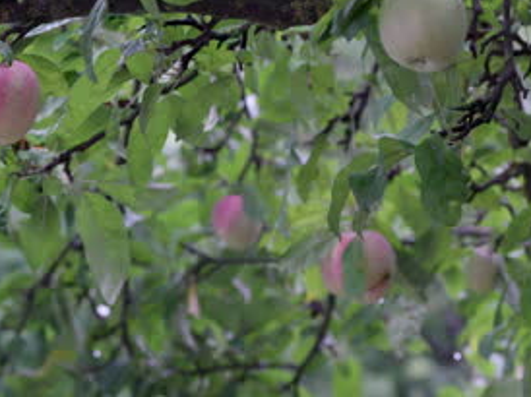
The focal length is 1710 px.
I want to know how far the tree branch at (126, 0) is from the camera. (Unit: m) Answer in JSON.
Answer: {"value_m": 1.303}
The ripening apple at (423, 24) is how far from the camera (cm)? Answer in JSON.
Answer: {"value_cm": 116.9}
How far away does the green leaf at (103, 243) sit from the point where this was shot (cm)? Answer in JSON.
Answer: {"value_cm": 146.8}
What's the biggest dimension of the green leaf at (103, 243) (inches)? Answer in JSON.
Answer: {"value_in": 3.7}
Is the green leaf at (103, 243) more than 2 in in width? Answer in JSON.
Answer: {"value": false}
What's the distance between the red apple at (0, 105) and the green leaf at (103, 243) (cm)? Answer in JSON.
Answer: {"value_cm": 25.8}
